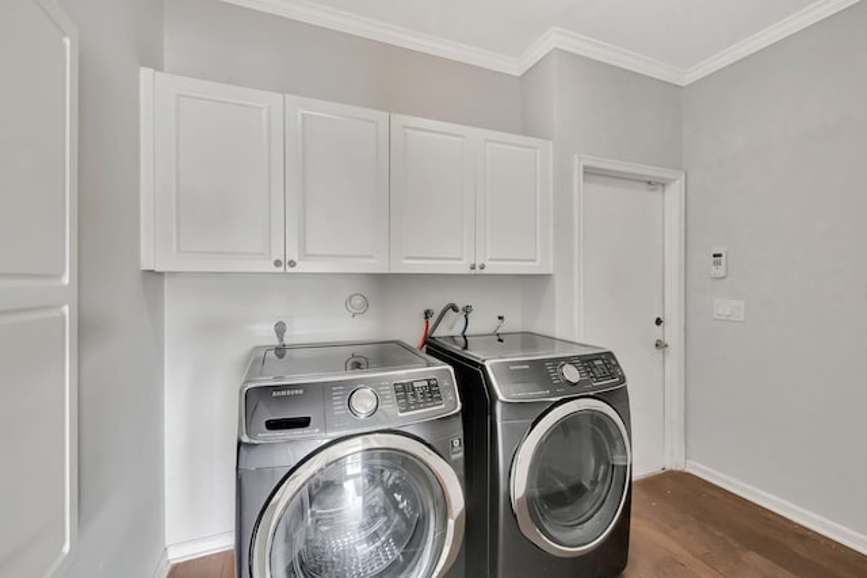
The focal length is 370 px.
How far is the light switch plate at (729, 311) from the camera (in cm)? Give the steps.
Edges: (713, 310), (745, 310)
Real span ≈ 20.2 cm
Span in the image = 745 − 713 = 32 px
Depth = focal length × real span / span in the image = 370 × 20.2 / 32 = 233.6 cm
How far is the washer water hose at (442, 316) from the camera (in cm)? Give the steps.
Edges: (427, 333), (458, 305)
Real span ≈ 24.0 cm
Span in the image = √((458 − 427)² + (333 − 305)²) = 42 px
Depth = focal length × real span / span in the image = 370 × 24.0 / 42 = 211.4 cm
